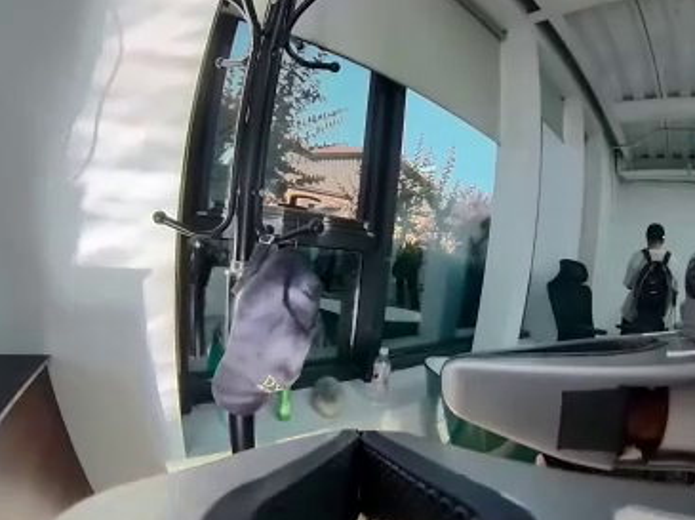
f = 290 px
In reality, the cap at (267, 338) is 4.3in wide.
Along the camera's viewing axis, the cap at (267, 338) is 14.6in out.
